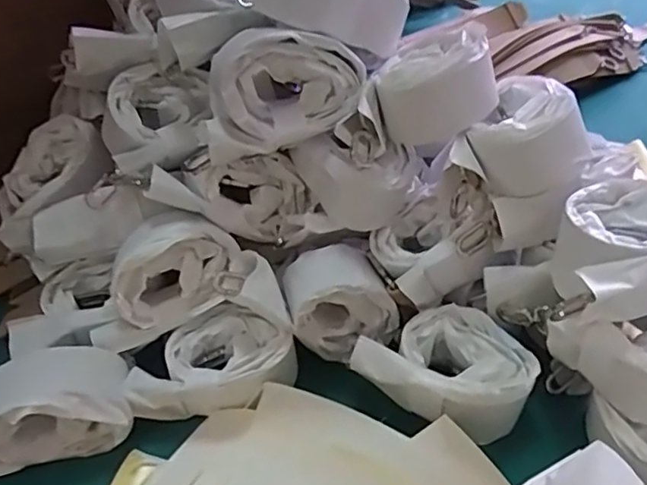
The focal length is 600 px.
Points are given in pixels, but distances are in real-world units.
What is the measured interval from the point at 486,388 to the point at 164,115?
31.1cm

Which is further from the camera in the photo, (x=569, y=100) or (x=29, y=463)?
(x=29, y=463)

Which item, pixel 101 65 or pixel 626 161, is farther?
pixel 101 65

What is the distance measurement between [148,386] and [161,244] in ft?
0.320

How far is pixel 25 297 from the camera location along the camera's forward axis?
1.792 ft

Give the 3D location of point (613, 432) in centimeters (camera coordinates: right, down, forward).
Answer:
(17.7, 11.6, 35.9)

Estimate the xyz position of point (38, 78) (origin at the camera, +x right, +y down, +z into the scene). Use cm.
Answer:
(-23.6, -13.6, 50.8)

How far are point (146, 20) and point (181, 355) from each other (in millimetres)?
249

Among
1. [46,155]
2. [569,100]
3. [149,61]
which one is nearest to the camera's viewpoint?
[569,100]

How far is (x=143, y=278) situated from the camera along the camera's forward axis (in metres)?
0.418

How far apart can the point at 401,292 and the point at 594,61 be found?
515 millimetres

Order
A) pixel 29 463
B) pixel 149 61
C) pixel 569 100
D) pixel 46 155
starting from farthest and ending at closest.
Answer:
1. pixel 46 155
2. pixel 149 61
3. pixel 29 463
4. pixel 569 100

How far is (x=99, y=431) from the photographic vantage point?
417 millimetres

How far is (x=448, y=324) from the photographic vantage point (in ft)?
1.391

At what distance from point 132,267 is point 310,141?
147mm

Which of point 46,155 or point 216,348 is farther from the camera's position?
point 46,155

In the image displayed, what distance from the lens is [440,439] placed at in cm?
37.5

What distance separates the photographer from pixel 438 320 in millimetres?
425

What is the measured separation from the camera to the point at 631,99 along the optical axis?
75.2cm

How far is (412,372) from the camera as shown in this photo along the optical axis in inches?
15.52

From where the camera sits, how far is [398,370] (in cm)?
39.8

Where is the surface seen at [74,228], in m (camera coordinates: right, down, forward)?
(-0.185, -0.011, 0.456)

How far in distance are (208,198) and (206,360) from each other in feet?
0.388
